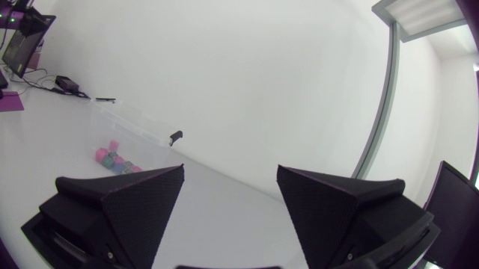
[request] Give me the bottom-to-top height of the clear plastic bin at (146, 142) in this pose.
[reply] It's 0.177 metres tall.
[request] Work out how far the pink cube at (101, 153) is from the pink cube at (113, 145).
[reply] That's roughly 0.068 metres.
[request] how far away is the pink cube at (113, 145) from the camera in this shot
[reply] It's 0.378 metres away.
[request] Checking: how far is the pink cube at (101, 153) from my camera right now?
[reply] I'd estimate 0.386 metres.
